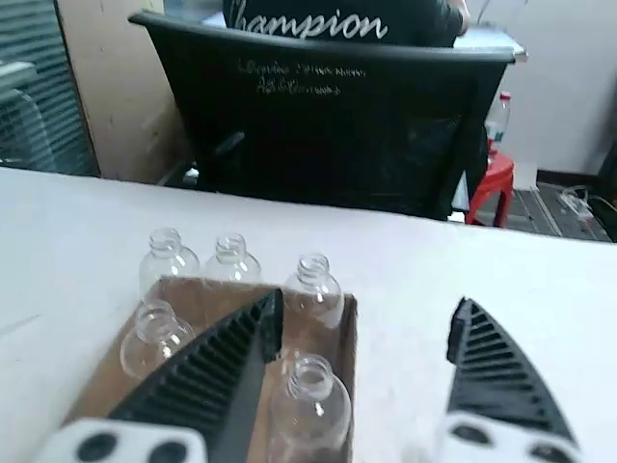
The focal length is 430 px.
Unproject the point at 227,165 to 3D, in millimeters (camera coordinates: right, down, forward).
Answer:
(-157, -114, 742)

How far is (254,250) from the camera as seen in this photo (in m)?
0.471

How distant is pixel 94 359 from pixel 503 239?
0.436 meters

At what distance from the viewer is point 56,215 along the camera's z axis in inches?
19.98

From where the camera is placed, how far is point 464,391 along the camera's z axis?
0.090 m

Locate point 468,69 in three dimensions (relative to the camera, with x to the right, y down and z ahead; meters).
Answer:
(0.170, -0.185, 0.497)

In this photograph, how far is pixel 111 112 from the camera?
119.6 cm

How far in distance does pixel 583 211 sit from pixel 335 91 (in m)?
1.830

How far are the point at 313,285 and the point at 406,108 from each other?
392mm

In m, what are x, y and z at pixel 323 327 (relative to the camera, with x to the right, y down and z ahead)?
(0.003, 0.065, 0.296)

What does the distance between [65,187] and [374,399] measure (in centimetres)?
46.9

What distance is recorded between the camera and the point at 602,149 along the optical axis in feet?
6.690

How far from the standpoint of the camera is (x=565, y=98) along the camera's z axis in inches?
76.45

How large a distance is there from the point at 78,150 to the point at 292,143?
2.532ft

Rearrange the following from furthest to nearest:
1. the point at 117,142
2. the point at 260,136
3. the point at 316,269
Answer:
the point at 117,142
the point at 260,136
the point at 316,269

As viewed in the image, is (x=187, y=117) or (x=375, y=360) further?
(x=187, y=117)

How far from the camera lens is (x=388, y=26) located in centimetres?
75.3

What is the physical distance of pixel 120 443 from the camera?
0.072 m

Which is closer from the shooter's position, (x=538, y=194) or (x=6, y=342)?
(x=6, y=342)

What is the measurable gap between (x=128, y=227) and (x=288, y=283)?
287mm

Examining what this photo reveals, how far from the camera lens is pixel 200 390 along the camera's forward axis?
0.092 metres

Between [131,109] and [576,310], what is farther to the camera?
[131,109]

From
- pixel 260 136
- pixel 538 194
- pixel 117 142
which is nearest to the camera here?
pixel 260 136
